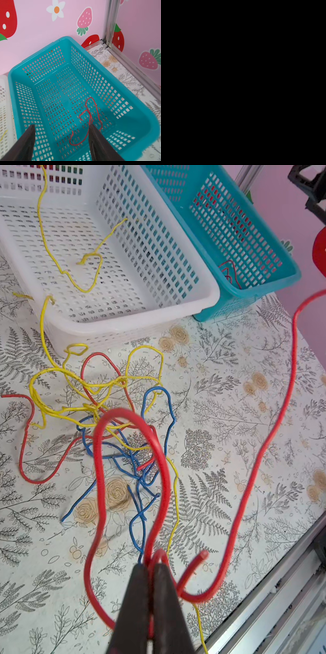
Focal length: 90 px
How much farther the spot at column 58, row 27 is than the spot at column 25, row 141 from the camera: 26.2cm.
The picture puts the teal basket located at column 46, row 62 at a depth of 34.3cm.
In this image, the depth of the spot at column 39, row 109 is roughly 30.5cm.
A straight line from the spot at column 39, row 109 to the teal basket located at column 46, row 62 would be 17.0cm long.
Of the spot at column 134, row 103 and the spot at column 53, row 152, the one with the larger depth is the spot at column 53, row 152.
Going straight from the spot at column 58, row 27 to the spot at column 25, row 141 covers 35.2cm.
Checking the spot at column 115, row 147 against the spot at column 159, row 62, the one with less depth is the spot at column 115, row 147.
